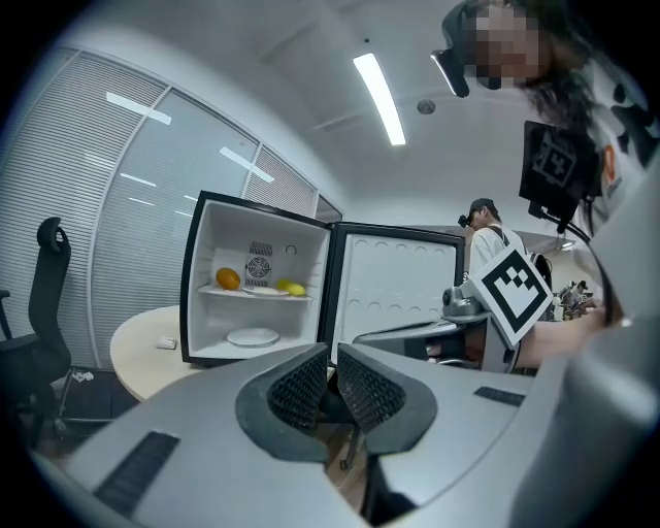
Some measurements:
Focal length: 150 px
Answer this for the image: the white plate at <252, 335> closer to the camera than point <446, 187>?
Yes.
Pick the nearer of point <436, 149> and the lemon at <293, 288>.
The lemon at <293, 288>.
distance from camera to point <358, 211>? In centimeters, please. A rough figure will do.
304 cm.
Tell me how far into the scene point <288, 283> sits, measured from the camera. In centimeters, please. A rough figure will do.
56 cm.
